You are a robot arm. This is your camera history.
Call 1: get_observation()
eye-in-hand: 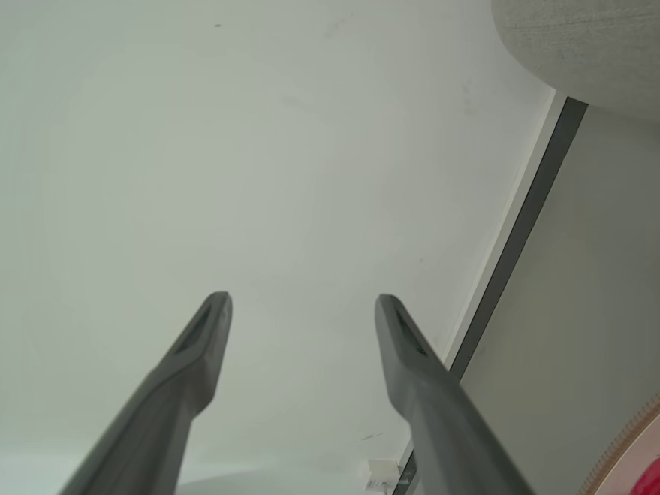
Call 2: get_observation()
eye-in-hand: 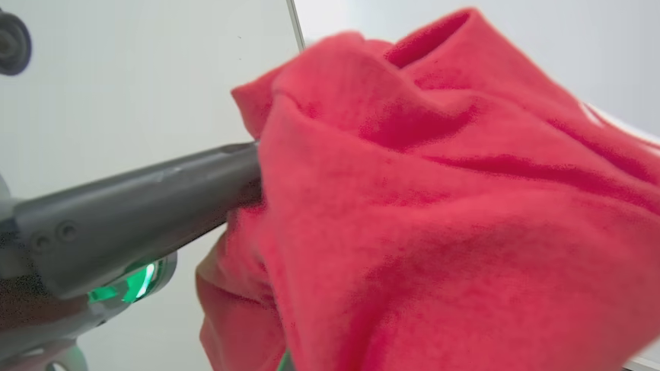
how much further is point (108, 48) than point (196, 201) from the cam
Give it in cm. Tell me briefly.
Something like 57.2 centimeters.

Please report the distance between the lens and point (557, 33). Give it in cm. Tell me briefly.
Maybe 53.8 centimeters.

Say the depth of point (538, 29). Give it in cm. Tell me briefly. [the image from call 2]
It's 56.0 centimeters away.

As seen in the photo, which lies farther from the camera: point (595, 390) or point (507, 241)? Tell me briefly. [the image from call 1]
Point (507, 241) is further.

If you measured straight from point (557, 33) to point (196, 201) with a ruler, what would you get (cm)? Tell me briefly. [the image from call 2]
~61.2 centimeters

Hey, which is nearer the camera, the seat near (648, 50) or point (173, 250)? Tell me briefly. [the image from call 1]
The seat near (648, 50) is closest.

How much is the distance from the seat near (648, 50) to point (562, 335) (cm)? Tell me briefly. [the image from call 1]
Roughly 52.2 centimeters in a straight line.

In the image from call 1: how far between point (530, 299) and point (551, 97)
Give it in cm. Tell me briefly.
34.6 centimeters or so.

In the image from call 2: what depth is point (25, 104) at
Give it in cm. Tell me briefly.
Depth: 58.7 centimeters.

